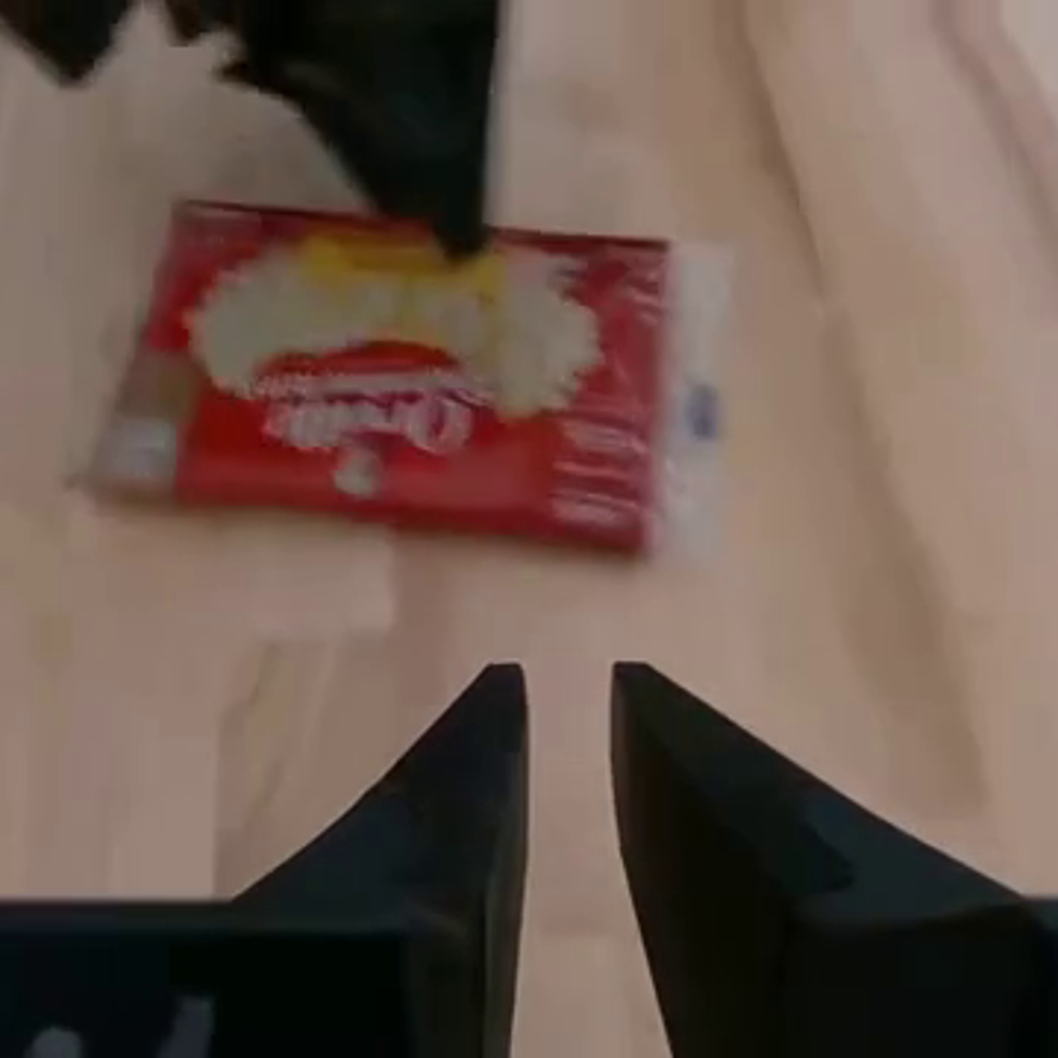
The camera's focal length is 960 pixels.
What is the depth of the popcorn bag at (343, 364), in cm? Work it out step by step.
Actual span ≈ 17.1 cm
Edge pixels: (141, 343), (713, 404)
Span in the image = √((713 - 141)² + (404 - 343)²) = 575 px
Depth = focal length · actual span / span in the image = 960 · 17.1 / 575 = 28.5 cm
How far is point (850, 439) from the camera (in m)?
0.268
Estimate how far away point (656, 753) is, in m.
0.083
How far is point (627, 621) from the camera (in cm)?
24.5
